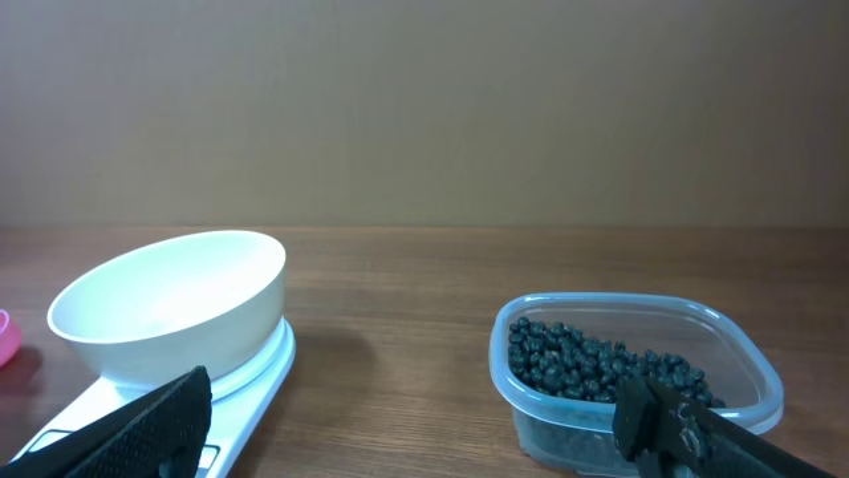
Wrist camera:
* **nearer to end effector the bowl @ x=173, y=310 vs the white scale @ x=246, y=389:** white scale
